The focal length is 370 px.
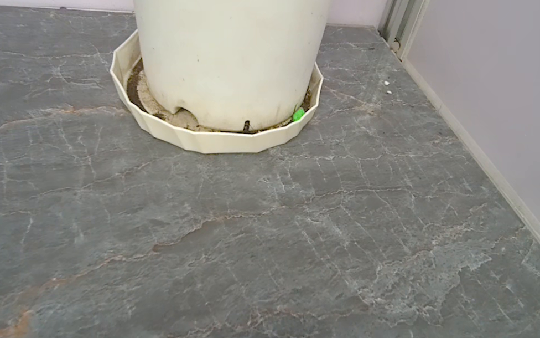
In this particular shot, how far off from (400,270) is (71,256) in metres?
0.18

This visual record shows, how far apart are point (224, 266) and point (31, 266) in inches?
3.83

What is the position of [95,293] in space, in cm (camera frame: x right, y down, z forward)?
(-8.6, 5.8, 18.3)

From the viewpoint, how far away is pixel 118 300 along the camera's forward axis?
182 millimetres

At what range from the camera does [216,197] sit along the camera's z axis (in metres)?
0.24

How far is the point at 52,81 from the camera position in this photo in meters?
0.29

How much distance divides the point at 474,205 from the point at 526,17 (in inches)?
6.49

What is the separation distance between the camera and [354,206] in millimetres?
248

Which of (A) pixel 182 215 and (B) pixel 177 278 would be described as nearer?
(B) pixel 177 278

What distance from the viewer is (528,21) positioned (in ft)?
1.02

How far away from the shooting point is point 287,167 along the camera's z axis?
263 millimetres

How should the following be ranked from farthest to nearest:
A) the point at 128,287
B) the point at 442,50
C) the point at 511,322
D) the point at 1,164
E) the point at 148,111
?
the point at 442,50 → the point at 148,111 → the point at 1,164 → the point at 511,322 → the point at 128,287

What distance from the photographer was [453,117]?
0.37 metres

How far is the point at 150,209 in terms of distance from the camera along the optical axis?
0.730 ft

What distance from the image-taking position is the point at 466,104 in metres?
0.36

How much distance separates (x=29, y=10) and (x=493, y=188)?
43.9 centimetres

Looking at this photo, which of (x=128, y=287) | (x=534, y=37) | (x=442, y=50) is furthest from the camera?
(x=442, y=50)

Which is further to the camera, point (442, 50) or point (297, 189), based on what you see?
point (442, 50)

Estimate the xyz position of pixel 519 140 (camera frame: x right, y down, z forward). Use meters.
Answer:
(0.207, -0.022, 0.309)

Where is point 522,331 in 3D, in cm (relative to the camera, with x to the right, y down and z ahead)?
(14.0, 8.4, 20.5)

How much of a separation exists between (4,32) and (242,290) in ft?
1.00

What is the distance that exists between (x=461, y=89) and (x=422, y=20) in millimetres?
106

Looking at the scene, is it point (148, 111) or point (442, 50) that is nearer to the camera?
point (148, 111)
